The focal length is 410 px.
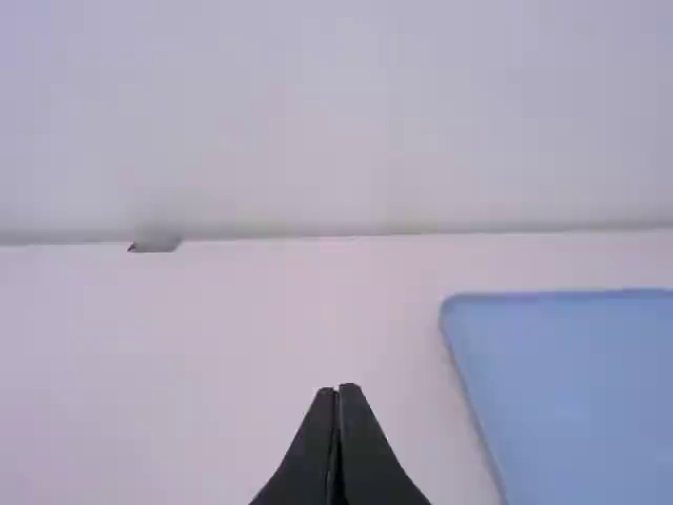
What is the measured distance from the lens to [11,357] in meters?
0.383

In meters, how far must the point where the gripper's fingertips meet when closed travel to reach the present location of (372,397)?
0.261

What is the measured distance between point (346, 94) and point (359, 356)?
1.043 ft

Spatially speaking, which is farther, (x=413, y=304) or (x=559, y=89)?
(x=559, y=89)

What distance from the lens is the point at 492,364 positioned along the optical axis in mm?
363

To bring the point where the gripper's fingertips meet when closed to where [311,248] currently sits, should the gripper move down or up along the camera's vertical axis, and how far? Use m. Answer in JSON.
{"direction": "up", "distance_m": 0.046}

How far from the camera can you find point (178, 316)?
17.06 inches

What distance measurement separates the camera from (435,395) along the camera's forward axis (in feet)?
1.122

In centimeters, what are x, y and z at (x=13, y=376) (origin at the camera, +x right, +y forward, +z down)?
(-28.8, 36.3, 10.5)

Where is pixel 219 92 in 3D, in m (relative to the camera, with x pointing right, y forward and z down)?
(-0.145, 0.503, -0.203)

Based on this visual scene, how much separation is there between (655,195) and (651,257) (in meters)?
0.114

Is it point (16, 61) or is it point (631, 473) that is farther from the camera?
point (16, 61)

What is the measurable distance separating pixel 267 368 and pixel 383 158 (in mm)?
319

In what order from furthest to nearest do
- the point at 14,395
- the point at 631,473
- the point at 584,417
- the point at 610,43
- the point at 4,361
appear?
1. the point at 610,43
2. the point at 4,361
3. the point at 14,395
4. the point at 584,417
5. the point at 631,473

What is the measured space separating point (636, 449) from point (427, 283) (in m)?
0.243

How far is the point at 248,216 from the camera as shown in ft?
1.937

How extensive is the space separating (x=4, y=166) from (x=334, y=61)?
0.461 metres

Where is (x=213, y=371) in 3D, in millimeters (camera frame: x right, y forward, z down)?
(-110, 366, 102)

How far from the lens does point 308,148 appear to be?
54.2 centimetres

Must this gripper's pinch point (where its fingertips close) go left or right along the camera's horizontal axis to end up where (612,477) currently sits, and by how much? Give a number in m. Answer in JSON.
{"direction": "right", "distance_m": 0.185}

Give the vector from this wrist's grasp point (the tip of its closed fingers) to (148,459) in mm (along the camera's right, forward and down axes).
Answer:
(-137, 199, 110)

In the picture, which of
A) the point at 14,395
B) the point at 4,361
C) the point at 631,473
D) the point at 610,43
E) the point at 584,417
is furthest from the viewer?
the point at 610,43

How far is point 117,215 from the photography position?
587 millimetres

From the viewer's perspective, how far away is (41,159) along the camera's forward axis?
54.4 cm

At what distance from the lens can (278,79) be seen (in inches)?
19.57

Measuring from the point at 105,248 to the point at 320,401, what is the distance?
573 millimetres

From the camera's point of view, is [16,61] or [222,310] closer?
[222,310]
